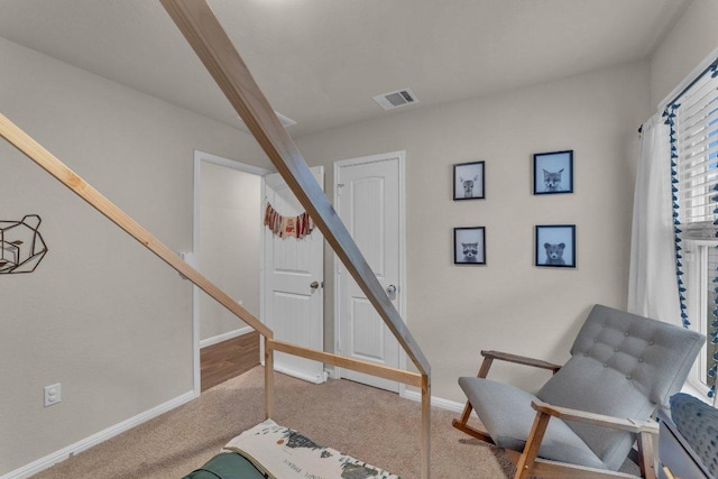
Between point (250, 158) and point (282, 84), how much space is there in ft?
4.04

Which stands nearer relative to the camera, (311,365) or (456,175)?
(456,175)

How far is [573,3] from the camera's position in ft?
4.94

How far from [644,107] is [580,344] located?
62.1 inches

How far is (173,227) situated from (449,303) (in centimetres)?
241

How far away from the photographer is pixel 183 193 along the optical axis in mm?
2697

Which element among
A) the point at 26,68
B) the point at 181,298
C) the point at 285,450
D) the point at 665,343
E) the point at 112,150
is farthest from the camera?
the point at 181,298

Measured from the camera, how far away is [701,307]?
1616 millimetres

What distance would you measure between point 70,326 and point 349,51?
98.1 inches

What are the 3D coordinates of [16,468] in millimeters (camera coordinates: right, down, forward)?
(-1966, 1313, 1776)

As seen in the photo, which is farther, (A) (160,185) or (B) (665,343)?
(A) (160,185)

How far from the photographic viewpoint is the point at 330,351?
3.10 m

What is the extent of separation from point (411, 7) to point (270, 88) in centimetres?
122

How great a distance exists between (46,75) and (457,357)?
3.45 m

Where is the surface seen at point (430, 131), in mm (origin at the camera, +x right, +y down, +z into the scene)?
(612, -925, 2660)

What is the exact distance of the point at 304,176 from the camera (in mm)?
612

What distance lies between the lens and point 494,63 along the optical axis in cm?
200

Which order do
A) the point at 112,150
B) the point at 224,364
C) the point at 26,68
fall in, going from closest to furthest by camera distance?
the point at 26,68 < the point at 112,150 < the point at 224,364

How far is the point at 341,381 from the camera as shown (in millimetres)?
3035

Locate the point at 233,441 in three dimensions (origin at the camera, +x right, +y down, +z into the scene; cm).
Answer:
(-55, 89, 136)

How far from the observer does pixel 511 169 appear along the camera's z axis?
7.73 ft

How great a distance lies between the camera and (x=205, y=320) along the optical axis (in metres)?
4.14

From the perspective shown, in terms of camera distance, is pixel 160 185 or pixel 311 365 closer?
pixel 160 185
